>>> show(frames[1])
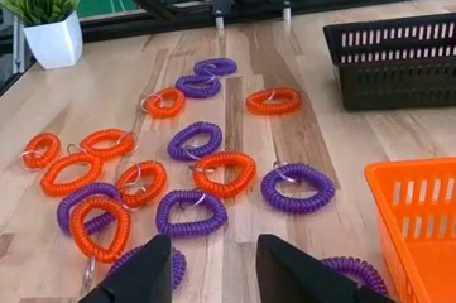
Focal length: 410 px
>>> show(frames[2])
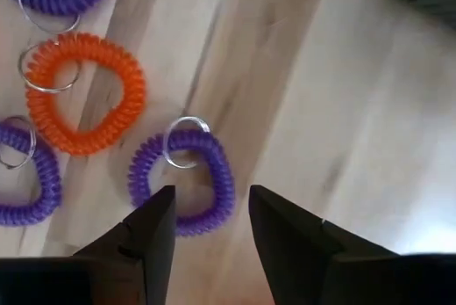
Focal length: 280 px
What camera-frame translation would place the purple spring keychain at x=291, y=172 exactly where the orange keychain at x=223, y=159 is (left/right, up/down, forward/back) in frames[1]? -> left: 5.1 cm / up: 1.1 cm / forward: 2.6 cm
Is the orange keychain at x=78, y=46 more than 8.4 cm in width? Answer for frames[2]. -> no
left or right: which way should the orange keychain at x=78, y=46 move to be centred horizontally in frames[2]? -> right
